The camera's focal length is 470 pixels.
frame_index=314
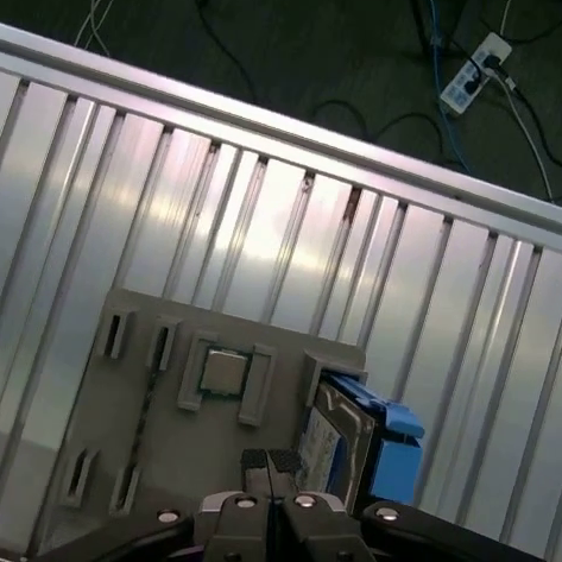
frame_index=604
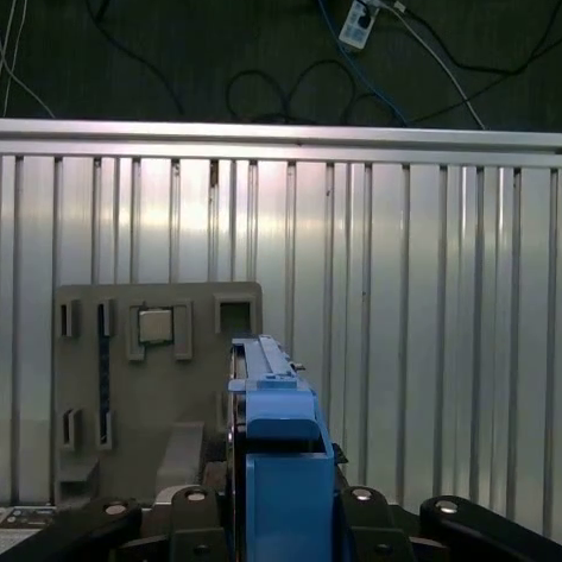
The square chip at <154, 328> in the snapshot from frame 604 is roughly 31 millimeters across.
